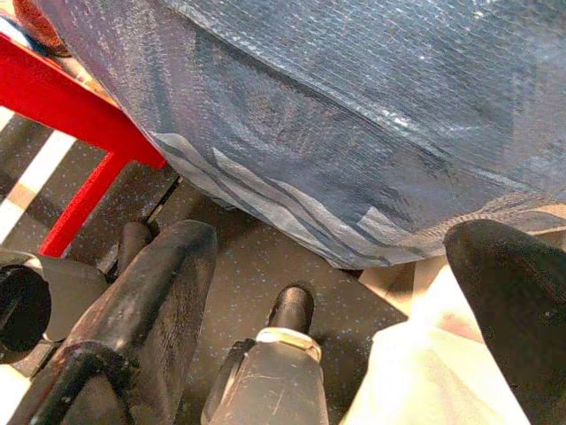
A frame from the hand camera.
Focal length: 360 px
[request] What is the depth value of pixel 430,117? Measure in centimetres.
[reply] About 14.4 cm.
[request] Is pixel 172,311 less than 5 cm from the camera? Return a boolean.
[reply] False
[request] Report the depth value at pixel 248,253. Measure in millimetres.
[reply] About 657 mm.
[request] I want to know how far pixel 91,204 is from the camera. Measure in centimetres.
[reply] About 57.3 cm.
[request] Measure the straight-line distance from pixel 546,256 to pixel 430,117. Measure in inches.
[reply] About 3.4 in.
